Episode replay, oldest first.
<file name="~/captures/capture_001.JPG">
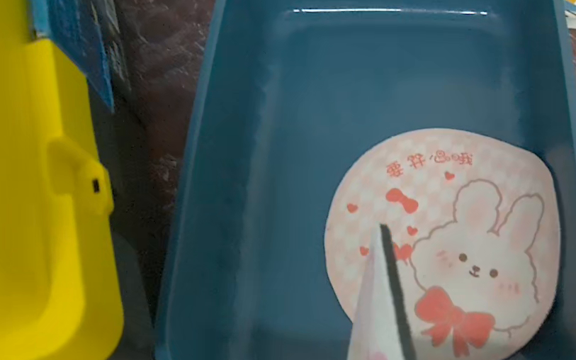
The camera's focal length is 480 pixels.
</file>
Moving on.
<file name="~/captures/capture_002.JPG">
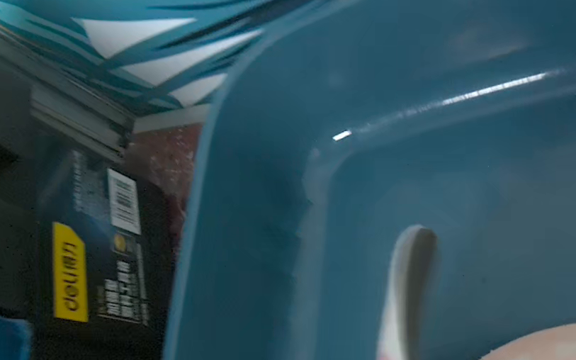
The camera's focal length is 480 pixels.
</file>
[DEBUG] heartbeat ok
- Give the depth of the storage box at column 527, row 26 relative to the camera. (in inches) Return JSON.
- {"result_in": 8.0}
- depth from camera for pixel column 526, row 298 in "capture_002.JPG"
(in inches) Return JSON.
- {"result_in": 7.5}
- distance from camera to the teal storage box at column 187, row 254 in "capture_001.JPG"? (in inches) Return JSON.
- {"result_in": 11.9}
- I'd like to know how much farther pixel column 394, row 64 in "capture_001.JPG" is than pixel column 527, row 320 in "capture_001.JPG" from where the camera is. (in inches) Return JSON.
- {"result_in": 5.5}
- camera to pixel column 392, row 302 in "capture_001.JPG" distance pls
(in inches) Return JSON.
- {"result_in": 3.1}
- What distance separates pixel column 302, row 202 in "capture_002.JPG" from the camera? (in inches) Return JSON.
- {"result_in": 11.1}
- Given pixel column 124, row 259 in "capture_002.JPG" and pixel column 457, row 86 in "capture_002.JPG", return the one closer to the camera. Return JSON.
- {"result": "pixel column 457, row 86 in \"capture_002.JPG\""}
